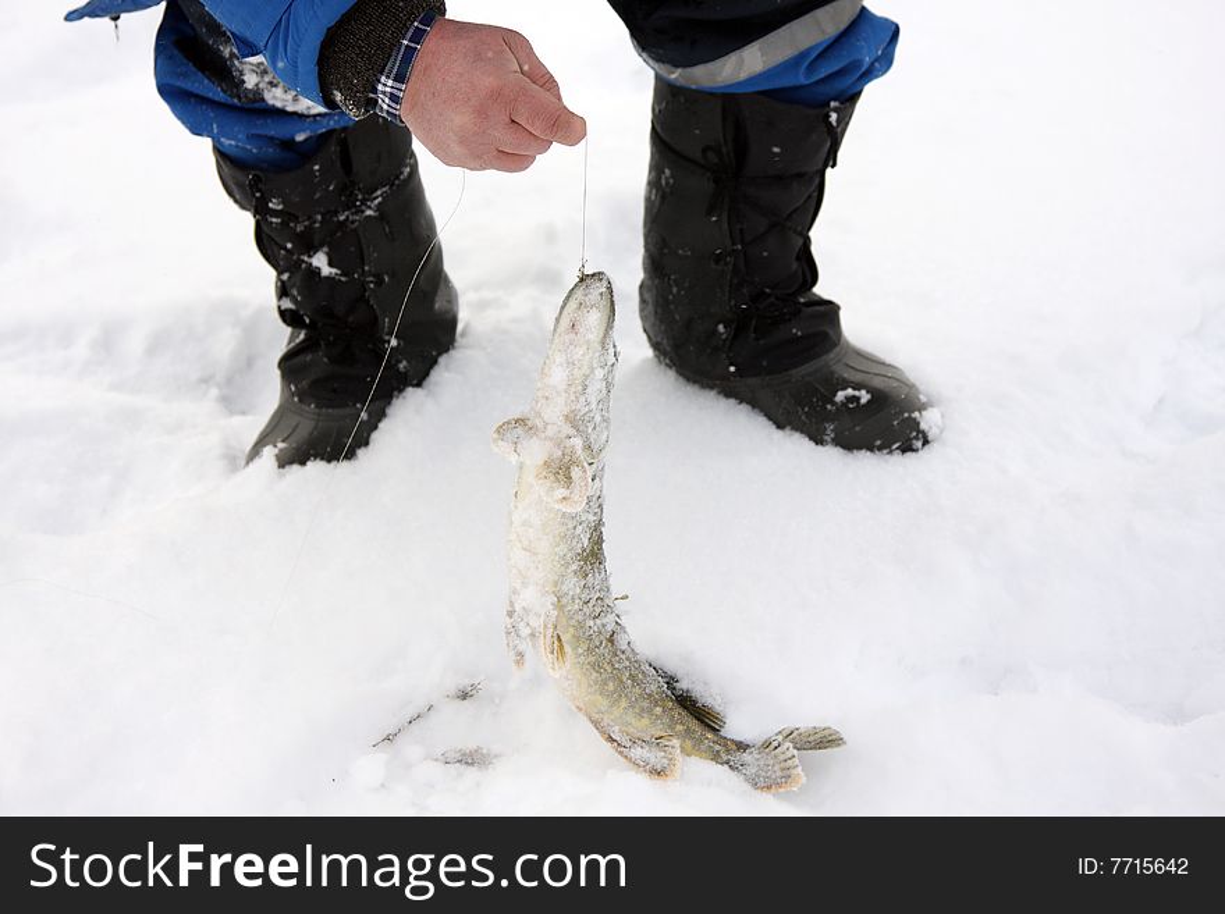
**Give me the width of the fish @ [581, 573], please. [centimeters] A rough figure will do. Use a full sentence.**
Edge to edge, the fish @ [581, 573] spans 7 cm.

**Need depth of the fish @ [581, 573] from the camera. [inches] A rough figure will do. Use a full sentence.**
The fish @ [581, 573] sits 33 in from the camera.

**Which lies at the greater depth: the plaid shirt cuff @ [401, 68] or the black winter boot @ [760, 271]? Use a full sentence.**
In this photo, of the plaid shirt cuff @ [401, 68] and the black winter boot @ [760, 271], the more distant one is the black winter boot.

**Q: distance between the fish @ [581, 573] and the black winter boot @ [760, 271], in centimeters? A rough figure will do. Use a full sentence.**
The vector from the fish @ [581, 573] to the black winter boot @ [760, 271] has a length of 43 cm.

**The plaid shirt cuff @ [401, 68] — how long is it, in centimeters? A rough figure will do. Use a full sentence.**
The length of the plaid shirt cuff @ [401, 68] is about 7 cm.

